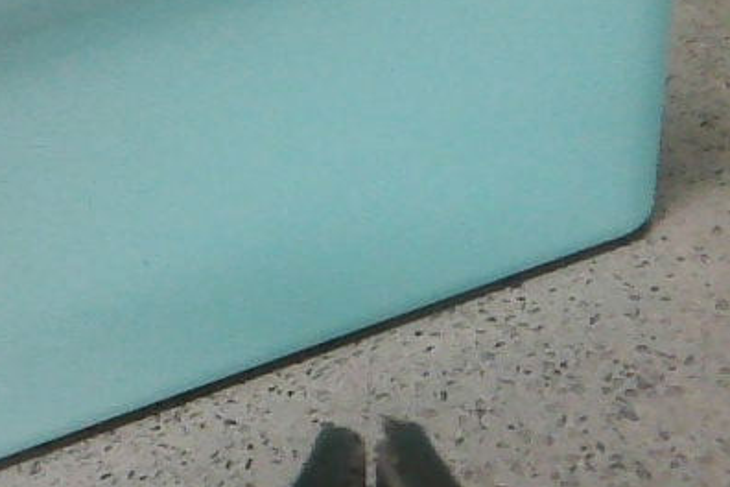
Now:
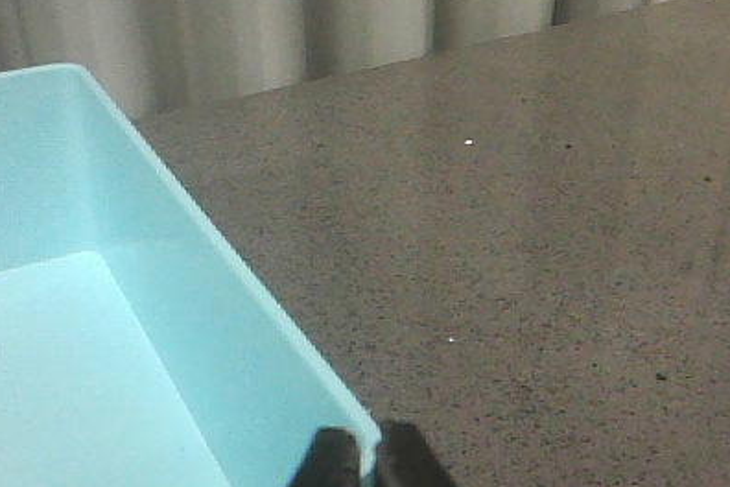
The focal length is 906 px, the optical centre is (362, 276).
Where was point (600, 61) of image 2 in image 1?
out of view
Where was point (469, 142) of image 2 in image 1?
out of view
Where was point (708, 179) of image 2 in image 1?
out of view
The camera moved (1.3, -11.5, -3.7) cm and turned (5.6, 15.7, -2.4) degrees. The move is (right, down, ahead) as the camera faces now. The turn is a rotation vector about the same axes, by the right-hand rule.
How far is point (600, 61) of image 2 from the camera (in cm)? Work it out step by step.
In image 1: out of view, so can't triangulate
Depth ≈ 72.6 cm
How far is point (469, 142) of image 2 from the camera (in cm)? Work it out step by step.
In image 1: out of view, so can't triangulate
Depth ≈ 60.0 cm
